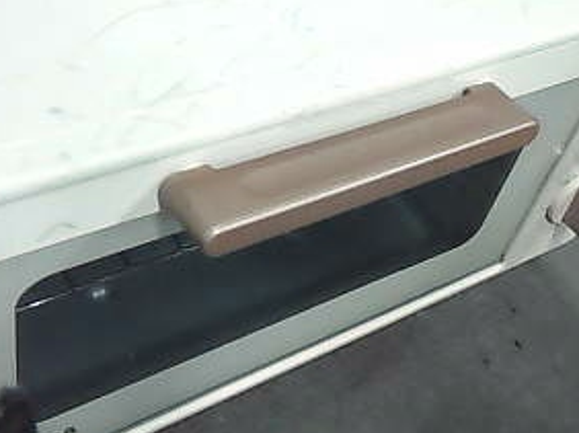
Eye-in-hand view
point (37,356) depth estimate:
12.8 inches
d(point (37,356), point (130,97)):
4.1 inches
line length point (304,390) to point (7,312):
8.0 inches
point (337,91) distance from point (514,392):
9.8 inches
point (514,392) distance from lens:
18.9 inches
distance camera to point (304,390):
18.0 inches
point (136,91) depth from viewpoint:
10.9 inches
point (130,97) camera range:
10.8 inches
